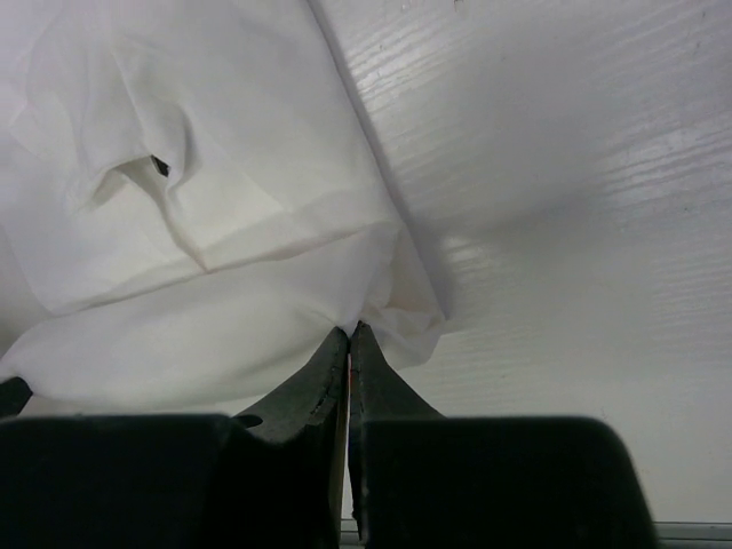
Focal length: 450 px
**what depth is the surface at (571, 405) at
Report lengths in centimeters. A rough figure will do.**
20 cm

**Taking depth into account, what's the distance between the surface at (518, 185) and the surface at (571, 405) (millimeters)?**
102 mm

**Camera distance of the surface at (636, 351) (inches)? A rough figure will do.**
7 in

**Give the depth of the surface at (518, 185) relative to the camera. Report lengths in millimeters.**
162 mm

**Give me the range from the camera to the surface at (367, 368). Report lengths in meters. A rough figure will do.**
0.10 m

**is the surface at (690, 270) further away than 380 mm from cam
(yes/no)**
No

